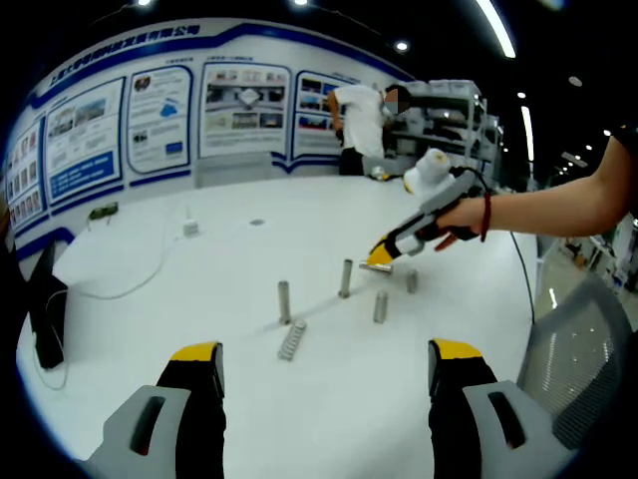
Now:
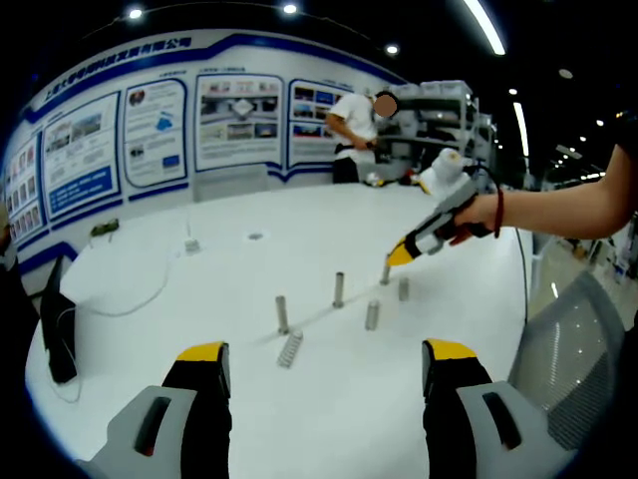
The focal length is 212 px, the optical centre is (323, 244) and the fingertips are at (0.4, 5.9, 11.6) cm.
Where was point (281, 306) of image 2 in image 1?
[284, 293]
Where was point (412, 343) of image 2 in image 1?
[417, 339]
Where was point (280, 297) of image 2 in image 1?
[283, 283]
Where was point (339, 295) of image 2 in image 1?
[346, 285]
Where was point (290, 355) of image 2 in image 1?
[292, 347]
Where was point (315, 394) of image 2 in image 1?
[318, 391]
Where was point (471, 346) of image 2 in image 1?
[476, 346]
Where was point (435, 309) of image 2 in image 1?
[443, 305]
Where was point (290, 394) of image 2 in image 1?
[291, 390]
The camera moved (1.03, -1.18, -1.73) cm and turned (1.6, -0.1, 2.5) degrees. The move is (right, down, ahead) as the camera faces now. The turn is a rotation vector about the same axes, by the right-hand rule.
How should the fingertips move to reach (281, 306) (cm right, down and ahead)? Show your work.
Match in image 1: (284, 293)
Lens distortion: small
With the camera's turn undone = (284, 293) rotated by (-1.6, 0.1, -2.5) degrees = (286, 301)
Disparity in x = 286 - 281 = 5 px, too small to triangulate
Depth by eye ≈ 23.9 cm
Right of the camera ≈ -4.9 cm
Down from the camera ≈ 7.3 cm
Offset = (right, down, depth) - fingertips = (-4.9, 7.3, 23.9) - (0.4, 5.9, 11.6) = (-5.3, 1.4, 12.3) cm
Would closing now pinch that exact spot? no
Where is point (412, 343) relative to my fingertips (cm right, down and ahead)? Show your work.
Match in image 1: (417, 339)
Lens distortion: too large to triangulate
Depth by eye ≈ 24.2 cm
Right of the camera ≈ 11.8 cm
Down from the camera ≈ 13.2 cm
Offset = (right, down, depth) - fingertips = (11.8, 13.2, 24.2) - (0.4, 5.9, 11.6) = (11.4, 7.3, 12.6) cm
Would closing now pinch that exact spot? no
